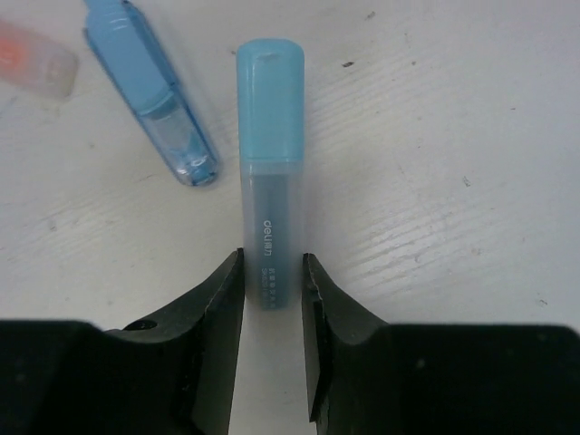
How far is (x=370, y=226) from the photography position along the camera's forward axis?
163mm

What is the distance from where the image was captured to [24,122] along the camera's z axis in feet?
0.554

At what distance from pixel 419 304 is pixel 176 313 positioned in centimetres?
12.1

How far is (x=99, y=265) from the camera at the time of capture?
177mm

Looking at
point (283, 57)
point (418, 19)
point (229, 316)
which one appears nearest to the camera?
point (229, 316)

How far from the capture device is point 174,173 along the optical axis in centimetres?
16.0

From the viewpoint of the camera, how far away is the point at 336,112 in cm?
15.6

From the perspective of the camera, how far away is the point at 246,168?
0.132 meters

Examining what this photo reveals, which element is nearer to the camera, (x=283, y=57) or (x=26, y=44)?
(x=283, y=57)

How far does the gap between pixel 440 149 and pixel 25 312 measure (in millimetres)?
222

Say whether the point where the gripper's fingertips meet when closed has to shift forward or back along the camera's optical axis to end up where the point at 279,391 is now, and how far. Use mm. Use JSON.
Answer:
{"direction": "forward", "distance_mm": 30}

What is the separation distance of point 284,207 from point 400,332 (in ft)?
0.340

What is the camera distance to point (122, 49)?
0.148m

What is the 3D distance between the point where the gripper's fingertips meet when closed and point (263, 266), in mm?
11

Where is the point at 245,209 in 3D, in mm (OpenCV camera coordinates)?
(-18, -5, 138)

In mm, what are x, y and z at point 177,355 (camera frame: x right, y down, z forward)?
(-18, 21, 55)

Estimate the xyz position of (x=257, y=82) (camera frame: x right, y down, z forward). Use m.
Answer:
(-0.011, -0.050, 0.125)

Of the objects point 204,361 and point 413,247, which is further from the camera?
point 413,247

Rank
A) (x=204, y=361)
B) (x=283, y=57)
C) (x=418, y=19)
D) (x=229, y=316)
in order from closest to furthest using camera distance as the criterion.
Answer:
(x=204, y=361) → (x=229, y=316) → (x=283, y=57) → (x=418, y=19)

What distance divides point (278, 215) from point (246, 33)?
0.084 m

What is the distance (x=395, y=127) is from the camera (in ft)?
0.509

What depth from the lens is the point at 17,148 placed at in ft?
0.561

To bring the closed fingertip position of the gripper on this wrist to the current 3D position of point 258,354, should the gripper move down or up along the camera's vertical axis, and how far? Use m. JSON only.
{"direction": "down", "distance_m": 0.049}

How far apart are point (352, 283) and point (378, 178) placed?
0.165ft

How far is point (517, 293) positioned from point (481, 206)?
0.045 meters

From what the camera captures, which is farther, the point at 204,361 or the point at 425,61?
the point at 425,61

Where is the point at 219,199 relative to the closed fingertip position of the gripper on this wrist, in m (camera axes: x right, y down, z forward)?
(-0.027, -0.027, 0.017)
